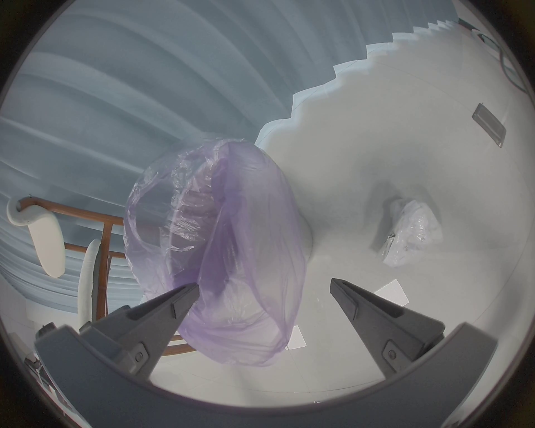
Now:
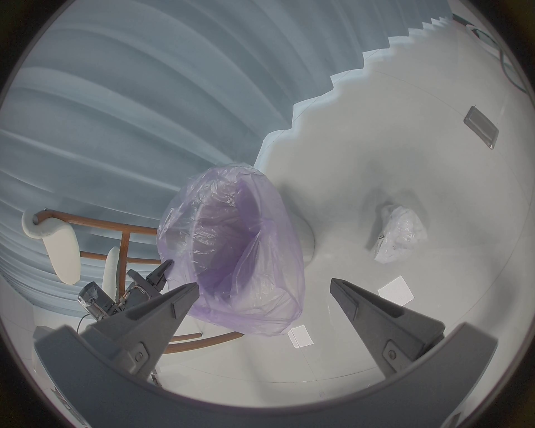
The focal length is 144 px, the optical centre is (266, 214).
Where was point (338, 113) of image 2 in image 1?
[341, 103]
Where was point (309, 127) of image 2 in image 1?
[310, 117]
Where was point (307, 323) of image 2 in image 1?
[301, 332]
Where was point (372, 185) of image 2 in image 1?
[379, 178]
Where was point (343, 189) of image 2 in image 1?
[346, 182]
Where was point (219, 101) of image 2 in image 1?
[213, 85]
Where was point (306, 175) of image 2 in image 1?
[305, 167]
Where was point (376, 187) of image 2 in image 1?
[384, 181]
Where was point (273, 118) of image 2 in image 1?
[271, 106]
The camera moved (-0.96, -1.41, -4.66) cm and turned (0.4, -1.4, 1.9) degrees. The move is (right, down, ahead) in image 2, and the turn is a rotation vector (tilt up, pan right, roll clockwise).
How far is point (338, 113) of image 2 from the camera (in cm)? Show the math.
In image 1: (341, 103)
Lens distortion: too large to triangulate
Depth by eye ≈ 39.8 cm
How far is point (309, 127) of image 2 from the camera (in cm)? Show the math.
In image 1: (310, 117)
Lens distortion: too large to triangulate
Depth by eye ≈ 46.1 cm
